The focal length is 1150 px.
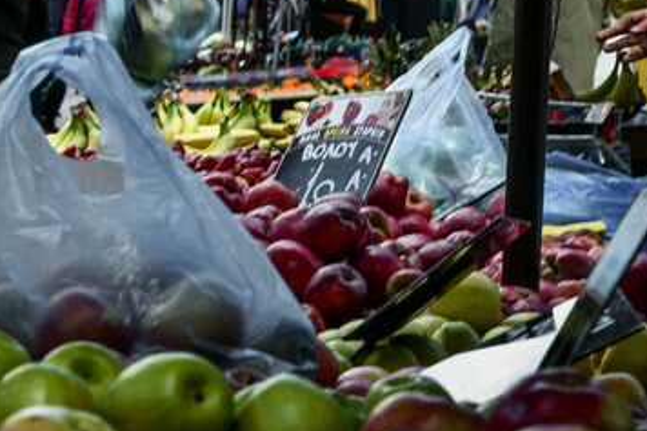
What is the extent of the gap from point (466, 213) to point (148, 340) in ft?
6.00

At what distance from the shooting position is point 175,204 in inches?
77.1

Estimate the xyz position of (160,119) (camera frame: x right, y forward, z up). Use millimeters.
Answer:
(-1209, 8472, 716)

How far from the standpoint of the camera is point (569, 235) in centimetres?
356

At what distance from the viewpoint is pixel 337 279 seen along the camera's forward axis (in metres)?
2.58

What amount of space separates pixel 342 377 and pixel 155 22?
100 inches

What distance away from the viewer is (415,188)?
14.0 ft

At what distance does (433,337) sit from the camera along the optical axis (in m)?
2.33

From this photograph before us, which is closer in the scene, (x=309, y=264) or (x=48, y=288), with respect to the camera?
(x=48, y=288)

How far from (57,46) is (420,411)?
3.55ft

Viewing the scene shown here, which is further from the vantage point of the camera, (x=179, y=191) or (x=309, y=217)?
(x=309, y=217)

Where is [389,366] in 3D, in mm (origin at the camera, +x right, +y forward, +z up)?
(120, 2086, -272)

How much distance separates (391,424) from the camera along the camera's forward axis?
1290mm

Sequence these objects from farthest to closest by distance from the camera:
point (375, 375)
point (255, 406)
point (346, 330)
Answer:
point (346, 330), point (375, 375), point (255, 406)

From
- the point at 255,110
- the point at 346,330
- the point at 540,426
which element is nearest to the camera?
the point at 540,426

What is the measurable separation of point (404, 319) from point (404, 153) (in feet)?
7.57

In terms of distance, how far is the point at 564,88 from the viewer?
847cm

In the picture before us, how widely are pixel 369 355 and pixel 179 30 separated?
230 cm

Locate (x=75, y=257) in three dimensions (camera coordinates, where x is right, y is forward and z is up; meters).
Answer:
(-0.42, 1.94, -0.07)

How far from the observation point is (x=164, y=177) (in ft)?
6.44

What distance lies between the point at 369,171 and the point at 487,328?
101cm

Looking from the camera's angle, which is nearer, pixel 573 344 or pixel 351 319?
pixel 573 344

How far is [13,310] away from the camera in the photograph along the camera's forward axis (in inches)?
76.0
